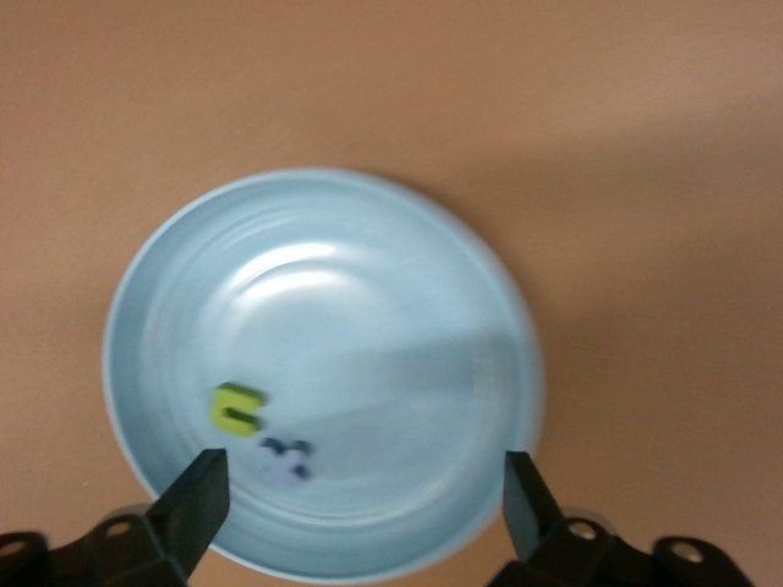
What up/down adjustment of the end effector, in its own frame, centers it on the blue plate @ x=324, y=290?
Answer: 60 mm up
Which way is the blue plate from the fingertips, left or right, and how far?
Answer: 24 mm to the left
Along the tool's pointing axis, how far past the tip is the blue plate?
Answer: 68 mm
